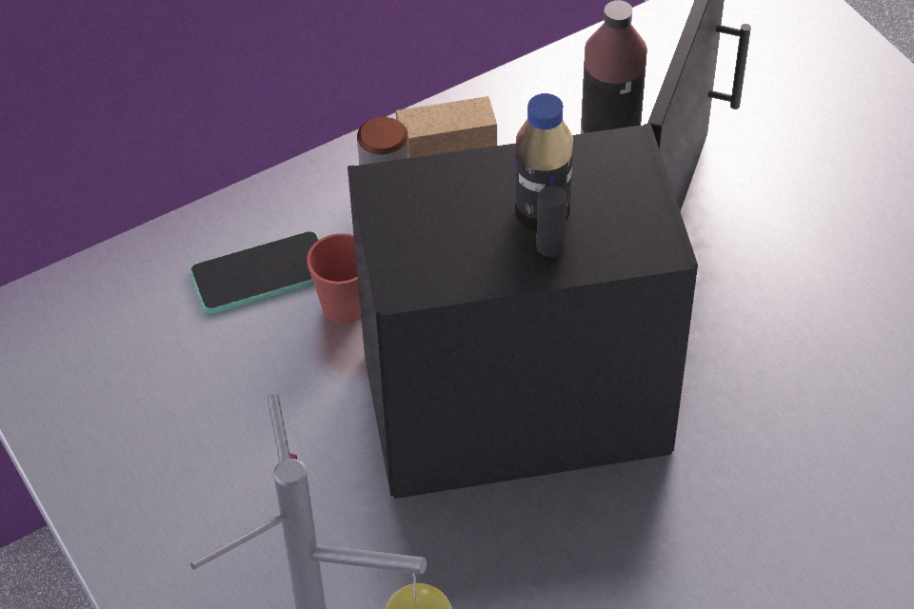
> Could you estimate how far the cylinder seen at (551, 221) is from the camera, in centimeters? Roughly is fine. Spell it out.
One hundred sixty-one centimetres
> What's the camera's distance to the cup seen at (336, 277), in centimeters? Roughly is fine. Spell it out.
One hundred ninety-eight centimetres
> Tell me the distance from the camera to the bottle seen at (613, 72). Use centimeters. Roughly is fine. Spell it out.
Two hundred one centimetres
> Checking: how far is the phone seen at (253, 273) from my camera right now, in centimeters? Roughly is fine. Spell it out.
Two hundred centimetres
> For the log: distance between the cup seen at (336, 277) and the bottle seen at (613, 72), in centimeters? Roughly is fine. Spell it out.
Thirty-seven centimetres
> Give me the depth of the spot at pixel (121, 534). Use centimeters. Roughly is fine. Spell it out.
One hundred eighty-one centimetres
